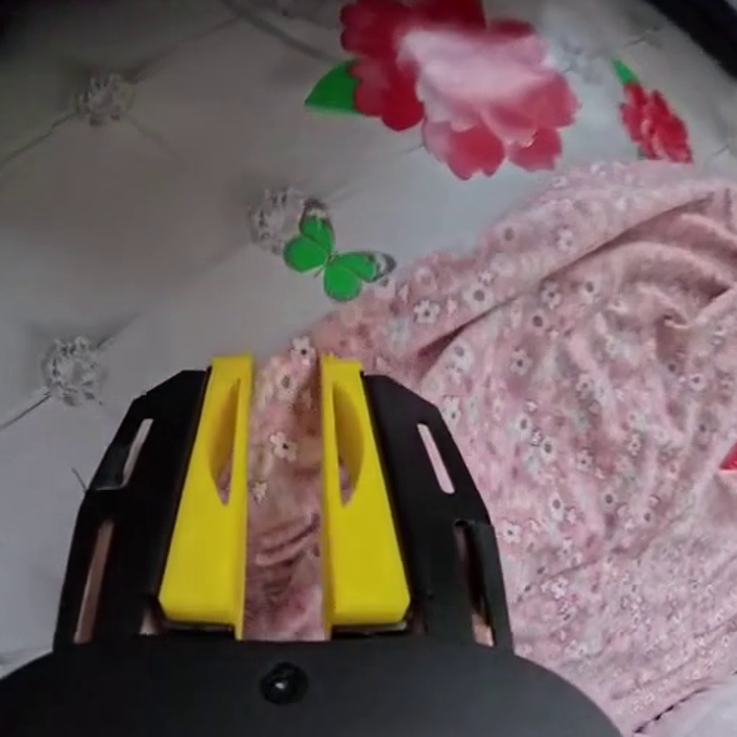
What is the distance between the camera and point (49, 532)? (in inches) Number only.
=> 6.1
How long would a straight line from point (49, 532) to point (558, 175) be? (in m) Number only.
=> 0.326
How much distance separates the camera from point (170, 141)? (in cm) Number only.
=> 15.8
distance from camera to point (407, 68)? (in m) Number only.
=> 0.183
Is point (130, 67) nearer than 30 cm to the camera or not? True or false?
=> true
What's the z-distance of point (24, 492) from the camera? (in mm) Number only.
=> 150
